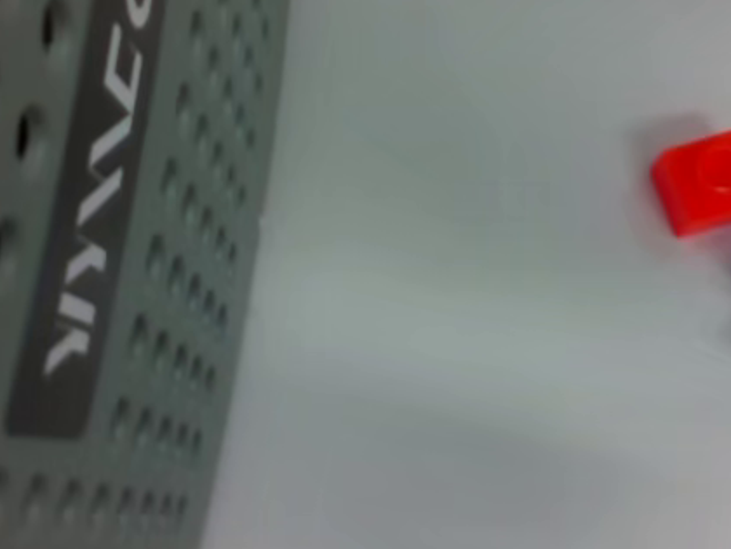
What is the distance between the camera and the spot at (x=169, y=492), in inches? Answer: 6 inches.
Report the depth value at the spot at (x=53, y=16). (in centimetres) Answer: 9 centimetres.
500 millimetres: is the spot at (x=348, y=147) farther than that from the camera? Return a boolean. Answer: False
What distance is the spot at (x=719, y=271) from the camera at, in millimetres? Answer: 205 millimetres.
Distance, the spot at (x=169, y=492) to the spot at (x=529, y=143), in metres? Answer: 0.10 metres.
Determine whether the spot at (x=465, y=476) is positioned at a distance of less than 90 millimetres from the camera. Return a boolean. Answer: False
